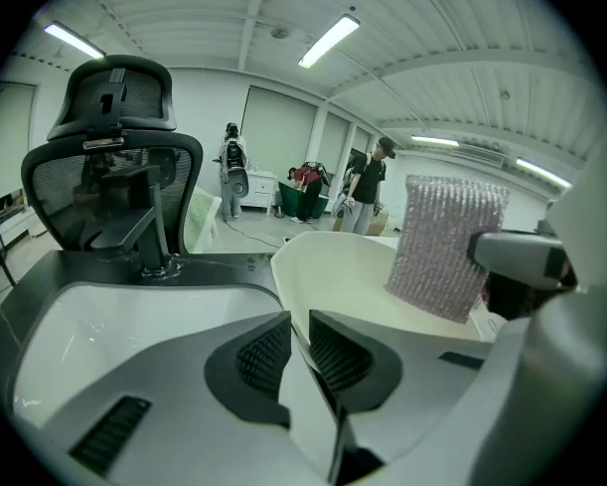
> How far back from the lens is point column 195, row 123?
approx. 74.1 in
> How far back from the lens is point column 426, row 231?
approx. 4.4 in
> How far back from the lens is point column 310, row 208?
approx. 116.6 in
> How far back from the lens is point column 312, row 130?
approx. 115.1 in
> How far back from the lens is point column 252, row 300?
approx. 9.6 in
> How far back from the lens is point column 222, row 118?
approx. 81.3 in
